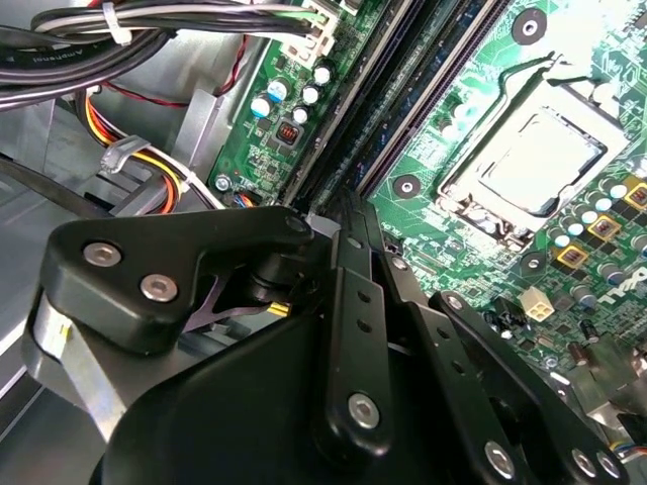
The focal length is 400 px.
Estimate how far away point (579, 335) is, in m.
0.217
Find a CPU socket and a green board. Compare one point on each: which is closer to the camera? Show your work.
CPU socket: at (547, 138), depth ≈ 15.9 cm
Green board: at (455, 257), depth ≈ 19.9 cm
Comparison: 15.9 < 19.9
Answer: CPU socket
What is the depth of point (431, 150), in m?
0.172
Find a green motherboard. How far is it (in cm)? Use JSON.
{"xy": [589, 39], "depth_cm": 14.4}
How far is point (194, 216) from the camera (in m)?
0.097
